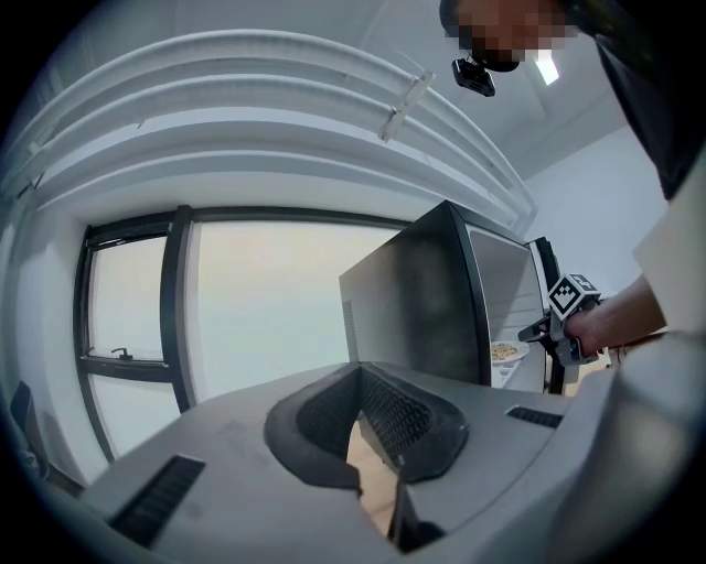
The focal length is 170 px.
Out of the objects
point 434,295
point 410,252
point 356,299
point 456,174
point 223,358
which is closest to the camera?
point 434,295

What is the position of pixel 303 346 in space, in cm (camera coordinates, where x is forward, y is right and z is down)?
(84.4, -28.1, 34.8)

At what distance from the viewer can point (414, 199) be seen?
1040mm

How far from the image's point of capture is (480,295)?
0.137 meters

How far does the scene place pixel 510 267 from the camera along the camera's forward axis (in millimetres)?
355

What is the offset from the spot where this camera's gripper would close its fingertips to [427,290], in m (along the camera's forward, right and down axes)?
(0.070, 0.072, -0.044)

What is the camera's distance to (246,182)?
65.8cm

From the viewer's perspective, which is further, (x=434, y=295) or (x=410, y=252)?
(x=410, y=252)

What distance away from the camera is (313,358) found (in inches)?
33.45

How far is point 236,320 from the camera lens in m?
0.742

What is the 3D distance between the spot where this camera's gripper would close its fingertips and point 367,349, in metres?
0.220

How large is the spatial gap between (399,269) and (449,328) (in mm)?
100

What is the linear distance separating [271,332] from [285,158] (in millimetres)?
902

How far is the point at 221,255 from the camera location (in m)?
0.769

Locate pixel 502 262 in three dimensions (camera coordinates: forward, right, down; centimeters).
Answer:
(36.8, 39.7, -5.3)

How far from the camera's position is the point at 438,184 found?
3.863ft

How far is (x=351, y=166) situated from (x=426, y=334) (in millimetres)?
998

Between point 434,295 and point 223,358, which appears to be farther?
point 223,358

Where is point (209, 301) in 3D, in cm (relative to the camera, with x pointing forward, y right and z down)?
(70.3, -76.6, 10.1)

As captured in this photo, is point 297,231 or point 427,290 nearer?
point 427,290

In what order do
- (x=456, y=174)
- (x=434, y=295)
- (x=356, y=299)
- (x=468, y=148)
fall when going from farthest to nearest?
(x=456, y=174), (x=468, y=148), (x=356, y=299), (x=434, y=295)

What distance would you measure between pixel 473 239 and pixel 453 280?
0.073m

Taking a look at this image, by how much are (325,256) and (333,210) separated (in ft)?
1.065

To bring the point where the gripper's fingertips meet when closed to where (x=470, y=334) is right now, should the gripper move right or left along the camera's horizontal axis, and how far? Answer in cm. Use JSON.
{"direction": "right", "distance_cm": 9.7}

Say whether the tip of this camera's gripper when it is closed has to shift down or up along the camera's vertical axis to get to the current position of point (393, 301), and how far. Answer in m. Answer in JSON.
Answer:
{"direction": "up", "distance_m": 0.026}

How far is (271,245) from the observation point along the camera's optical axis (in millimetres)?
895

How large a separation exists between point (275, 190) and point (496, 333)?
1117 millimetres
